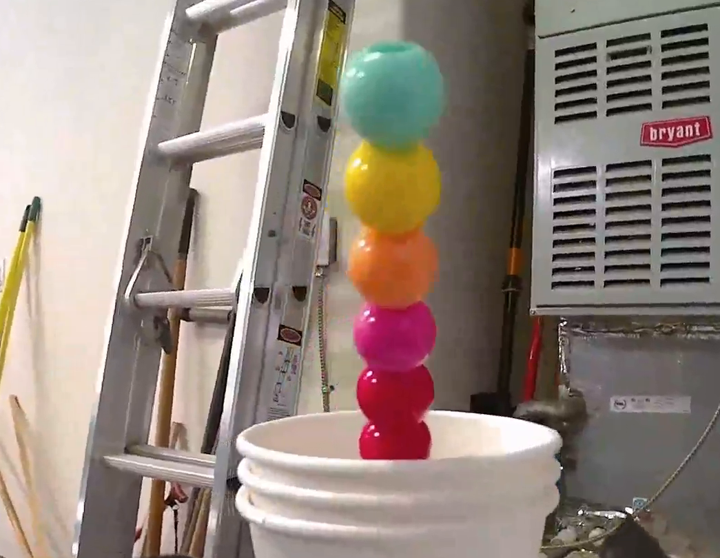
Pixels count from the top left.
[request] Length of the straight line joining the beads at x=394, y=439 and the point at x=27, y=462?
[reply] The beads at x=394, y=439 and the point at x=27, y=462 are 8 feet apart.
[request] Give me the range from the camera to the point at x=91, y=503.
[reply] The scene depth at the point at x=91, y=503 is 4 feet.
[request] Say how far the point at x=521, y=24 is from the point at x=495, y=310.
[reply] Straight-line distance, the point at x=521, y=24 to the point at x=495, y=310: 3 feet.
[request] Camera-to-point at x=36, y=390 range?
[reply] The scene depth at the point at x=36, y=390 is 7 feet.
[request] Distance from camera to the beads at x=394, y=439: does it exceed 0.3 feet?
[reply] yes
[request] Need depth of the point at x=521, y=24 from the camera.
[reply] The distance between the lens and the point at x=521, y=24 is 6 feet.
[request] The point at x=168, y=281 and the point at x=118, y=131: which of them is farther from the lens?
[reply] Comparing the point at x=168, y=281 with the point at x=118, y=131, the object at greater depth is the point at x=118, y=131.
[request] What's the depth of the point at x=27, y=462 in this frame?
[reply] Seen from the camera, the point at x=27, y=462 lies at a depth of 7 feet.
